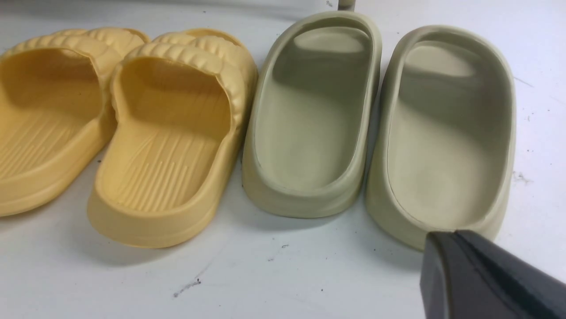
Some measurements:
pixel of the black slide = Black slide not visible.
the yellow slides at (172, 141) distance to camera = 30.7 centimetres.
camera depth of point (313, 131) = 31.2 centimetres.
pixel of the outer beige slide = (446, 133)
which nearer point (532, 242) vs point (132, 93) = Point (532, 242).
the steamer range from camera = Steamer not visible.
